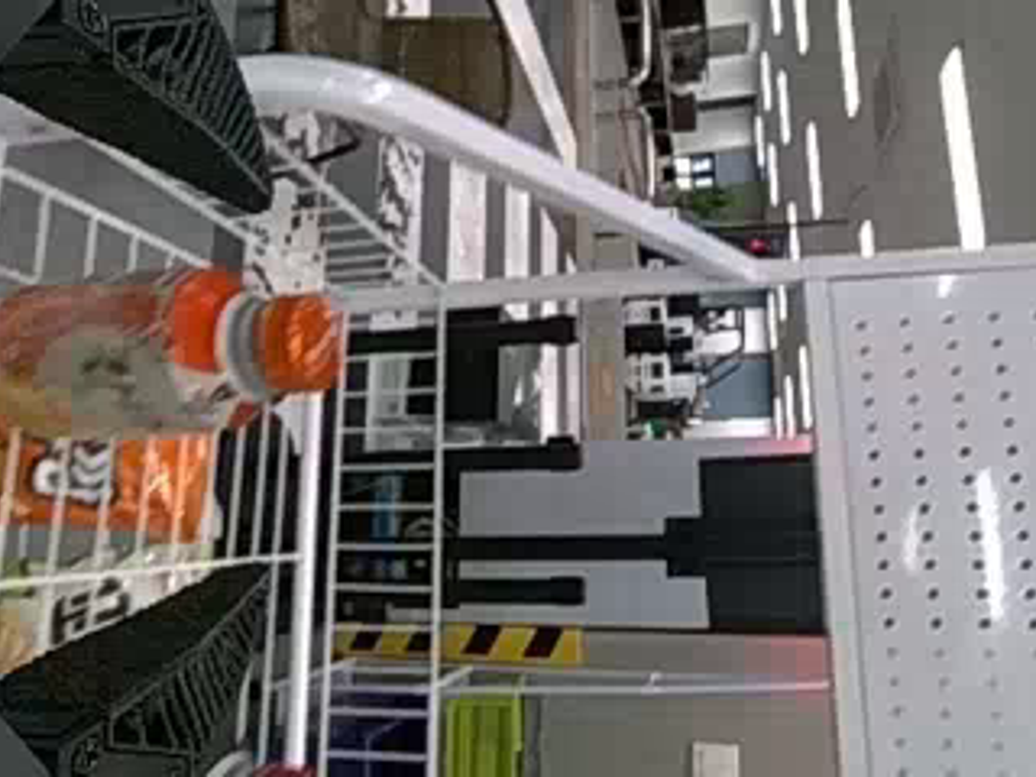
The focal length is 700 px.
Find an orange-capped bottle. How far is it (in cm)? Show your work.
Position in the image: (144, 354)
Endpoints: (154, 274), (164, 433)
Span in pixels = sqrt((164 - 154)**2 + (433 - 274)**2) = 159 px
Physical span ~ 5.9 cm
Distance from the camera = focal length * physical span / span in pixels = 700 * 5.9 / 159 = 26.0 cm
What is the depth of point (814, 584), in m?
1.289
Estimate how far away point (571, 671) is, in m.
1.949
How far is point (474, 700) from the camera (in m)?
1.743
